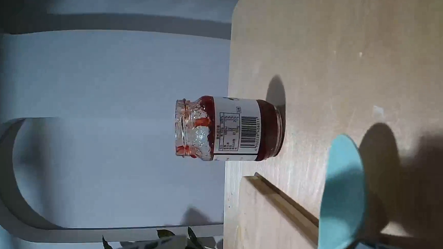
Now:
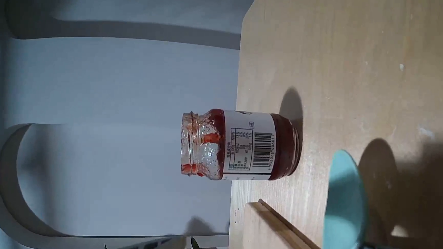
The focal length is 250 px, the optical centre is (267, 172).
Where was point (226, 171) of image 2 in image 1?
[216, 151]
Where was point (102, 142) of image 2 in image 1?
[97, 135]
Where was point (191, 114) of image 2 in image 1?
[183, 101]
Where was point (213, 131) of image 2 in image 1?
[204, 115]
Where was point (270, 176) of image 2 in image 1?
[256, 156]
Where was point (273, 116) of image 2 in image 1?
[258, 102]
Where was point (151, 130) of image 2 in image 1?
[145, 122]
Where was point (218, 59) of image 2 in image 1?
[211, 50]
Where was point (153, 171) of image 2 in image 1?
[148, 162]
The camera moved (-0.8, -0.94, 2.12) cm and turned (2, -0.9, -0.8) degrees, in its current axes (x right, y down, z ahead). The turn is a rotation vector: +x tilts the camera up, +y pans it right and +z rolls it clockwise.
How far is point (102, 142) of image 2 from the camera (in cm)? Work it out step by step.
Same point in image 1: (97, 135)
Lens distortion: too large to triangulate
Depth by eye ≈ 153.4 cm
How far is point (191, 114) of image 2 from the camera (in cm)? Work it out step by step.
Same point in image 1: (183, 101)
Lens distortion: small
Corrected for the turn = (183, 101) rotated by (-2, 0.9, 0.8) degrees = (189, 110)
Shift in y = 110 - 114 = -4 px, too small to triangulate
Depth by eye ≈ 18.7 cm
